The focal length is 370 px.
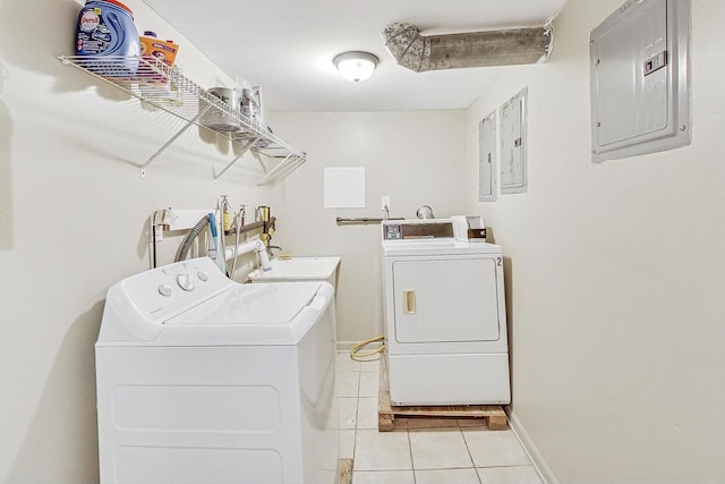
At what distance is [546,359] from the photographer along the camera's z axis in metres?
1.81

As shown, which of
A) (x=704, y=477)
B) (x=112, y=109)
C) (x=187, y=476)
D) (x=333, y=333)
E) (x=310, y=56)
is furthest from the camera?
(x=310, y=56)

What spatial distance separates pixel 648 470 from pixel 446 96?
8.61 feet

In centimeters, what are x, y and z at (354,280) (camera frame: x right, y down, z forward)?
(-8, 36, 346)

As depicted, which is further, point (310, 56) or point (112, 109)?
point (310, 56)

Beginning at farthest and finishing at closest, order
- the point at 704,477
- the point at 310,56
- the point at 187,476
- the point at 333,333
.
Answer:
the point at 310,56 > the point at 333,333 > the point at 187,476 > the point at 704,477

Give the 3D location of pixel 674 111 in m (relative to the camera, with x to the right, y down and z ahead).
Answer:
(0.84, -0.35, 1.00)

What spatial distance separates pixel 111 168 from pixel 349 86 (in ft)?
5.90

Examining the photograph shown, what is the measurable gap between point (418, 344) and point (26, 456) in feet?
5.83

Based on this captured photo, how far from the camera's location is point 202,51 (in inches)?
81.4

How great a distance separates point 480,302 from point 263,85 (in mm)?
2075

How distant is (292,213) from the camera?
3.42m

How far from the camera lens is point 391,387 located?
90.1 inches

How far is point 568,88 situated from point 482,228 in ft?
3.68

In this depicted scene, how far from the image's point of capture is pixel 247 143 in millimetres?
2549

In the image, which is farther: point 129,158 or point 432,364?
point 432,364

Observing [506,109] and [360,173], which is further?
[360,173]

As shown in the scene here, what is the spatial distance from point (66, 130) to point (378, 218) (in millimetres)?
2519

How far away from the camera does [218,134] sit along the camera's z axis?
7.27ft

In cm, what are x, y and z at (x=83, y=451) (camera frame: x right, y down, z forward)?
(-88, 66, 118)

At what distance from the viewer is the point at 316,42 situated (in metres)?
1.98

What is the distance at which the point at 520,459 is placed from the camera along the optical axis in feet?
6.48

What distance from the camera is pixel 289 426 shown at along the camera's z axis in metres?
1.08
